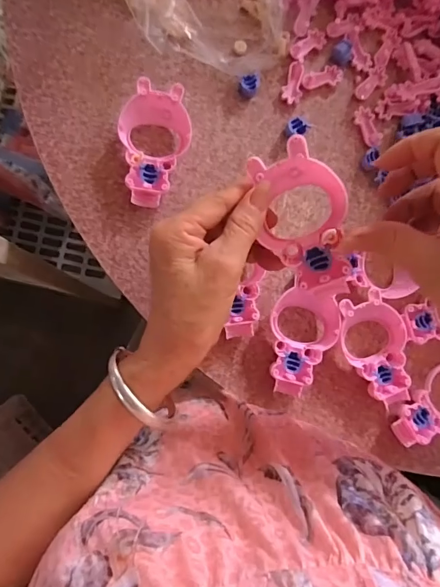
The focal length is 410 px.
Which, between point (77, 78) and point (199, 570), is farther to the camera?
point (77, 78)

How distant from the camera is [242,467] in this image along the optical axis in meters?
0.285

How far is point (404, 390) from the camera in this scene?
357 millimetres

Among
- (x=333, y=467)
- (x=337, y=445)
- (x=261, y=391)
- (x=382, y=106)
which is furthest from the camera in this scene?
(x=382, y=106)

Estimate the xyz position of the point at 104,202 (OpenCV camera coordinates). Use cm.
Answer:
(-10.1, -7.9, 35.7)

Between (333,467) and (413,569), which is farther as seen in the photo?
(333,467)

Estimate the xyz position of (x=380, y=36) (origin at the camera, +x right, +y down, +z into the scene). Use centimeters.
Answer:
(15.8, -25.3, 40.1)

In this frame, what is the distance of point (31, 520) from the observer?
10.10 inches

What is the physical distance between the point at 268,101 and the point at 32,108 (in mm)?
212

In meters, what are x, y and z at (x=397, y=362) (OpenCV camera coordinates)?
(0.159, 0.061, 0.365)

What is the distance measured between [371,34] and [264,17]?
110 mm

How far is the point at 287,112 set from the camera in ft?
1.267

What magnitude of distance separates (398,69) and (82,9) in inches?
12.05

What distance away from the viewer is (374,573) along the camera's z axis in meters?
0.189

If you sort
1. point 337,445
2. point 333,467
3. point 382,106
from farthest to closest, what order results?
point 382,106, point 337,445, point 333,467

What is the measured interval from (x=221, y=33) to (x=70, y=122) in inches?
6.43

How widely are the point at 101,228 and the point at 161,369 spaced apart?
0.166m

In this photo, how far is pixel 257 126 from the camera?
1.250 ft

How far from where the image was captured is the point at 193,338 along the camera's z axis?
239 mm

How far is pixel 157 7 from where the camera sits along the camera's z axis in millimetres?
362

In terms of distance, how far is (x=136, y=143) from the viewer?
1.181ft

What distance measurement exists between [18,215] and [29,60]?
77.7 centimetres
